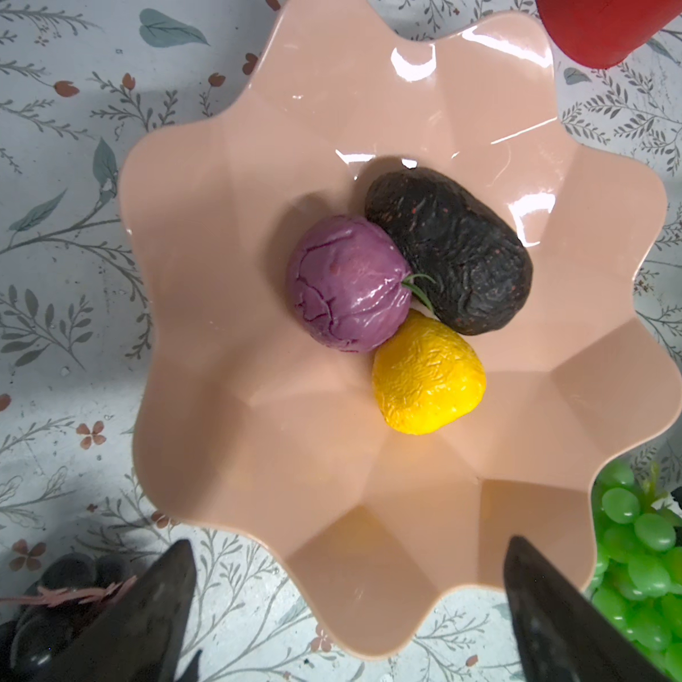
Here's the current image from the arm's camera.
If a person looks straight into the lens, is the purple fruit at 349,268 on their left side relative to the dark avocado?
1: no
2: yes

1

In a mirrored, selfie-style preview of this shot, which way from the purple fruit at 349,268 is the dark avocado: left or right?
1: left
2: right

1

